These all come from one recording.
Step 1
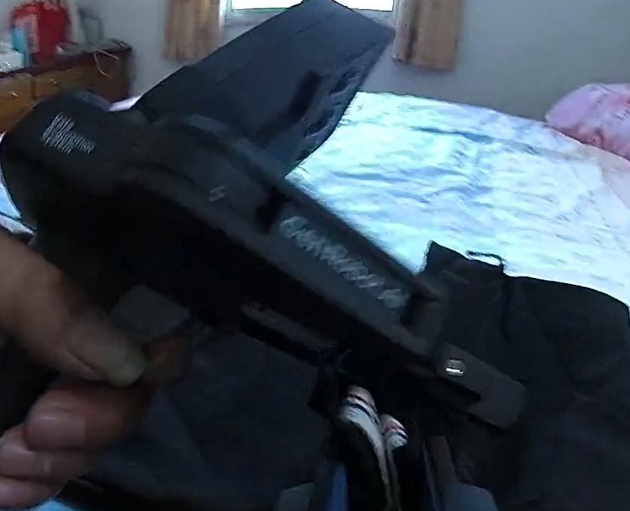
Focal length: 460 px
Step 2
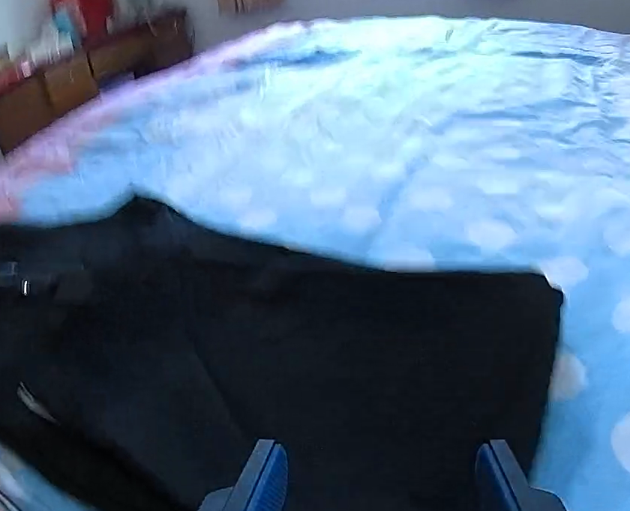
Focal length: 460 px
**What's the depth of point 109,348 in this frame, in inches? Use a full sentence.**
The distance from the camera to point 109,348 is 9.7 inches.

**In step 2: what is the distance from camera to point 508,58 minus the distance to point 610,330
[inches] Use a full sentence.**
Point 508,58 sits deeper in the scene than point 610,330, by 20.5 inches.

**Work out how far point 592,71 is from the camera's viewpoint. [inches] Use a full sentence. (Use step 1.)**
Point 592,71 lies at roughly 75.5 inches from the camera.

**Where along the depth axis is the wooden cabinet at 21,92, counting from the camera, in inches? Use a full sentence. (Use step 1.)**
The wooden cabinet at 21,92 lies at roughly 70.6 inches from the camera.

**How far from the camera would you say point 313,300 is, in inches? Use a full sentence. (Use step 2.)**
The distance between the camera and point 313,300 comes out to 9.3 inches.

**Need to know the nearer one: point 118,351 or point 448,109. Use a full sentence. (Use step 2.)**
Between point 118,351 and point 448,109, the lens is nearest to point 118,351.

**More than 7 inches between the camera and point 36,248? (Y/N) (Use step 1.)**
N

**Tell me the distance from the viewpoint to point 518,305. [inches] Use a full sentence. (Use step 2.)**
The distance from the camera to point 518,305 is 7.3 inches.

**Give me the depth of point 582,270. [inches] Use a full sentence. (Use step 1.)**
Point 582,270 appears at a camera distance of 13.3 inches.

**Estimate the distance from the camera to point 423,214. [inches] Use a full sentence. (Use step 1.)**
Looking through the camera, point 423,214 is about 18.0 inches away.

